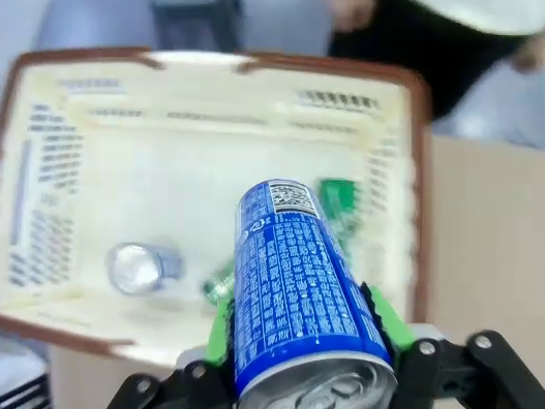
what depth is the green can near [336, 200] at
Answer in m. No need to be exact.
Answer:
0.43 meters.
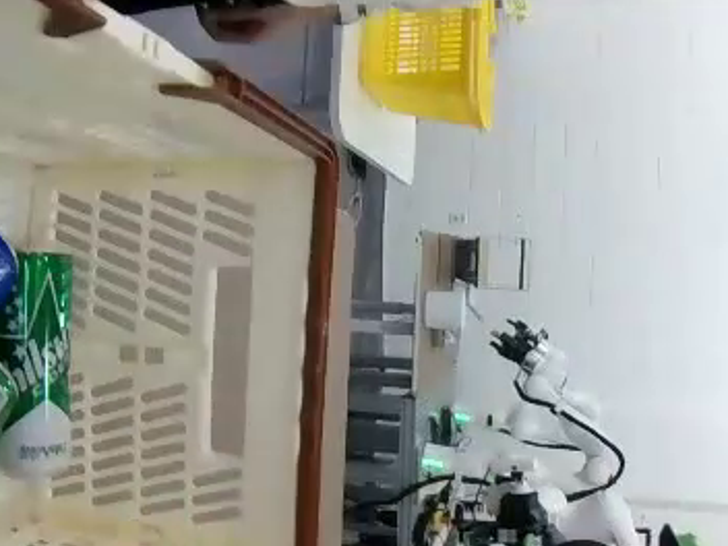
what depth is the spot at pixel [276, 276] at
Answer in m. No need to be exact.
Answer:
0.41 meters.
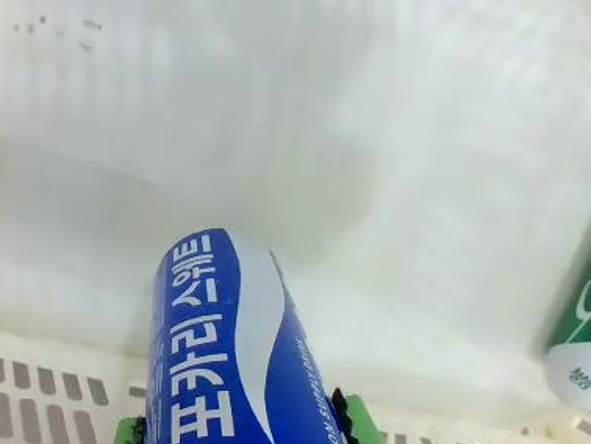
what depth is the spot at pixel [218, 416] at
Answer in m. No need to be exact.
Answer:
0.12 meters.
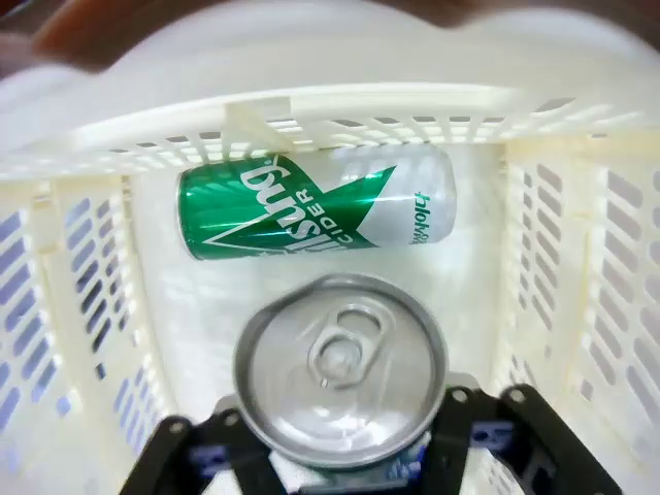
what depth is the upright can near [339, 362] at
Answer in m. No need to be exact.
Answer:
0.10 meters.
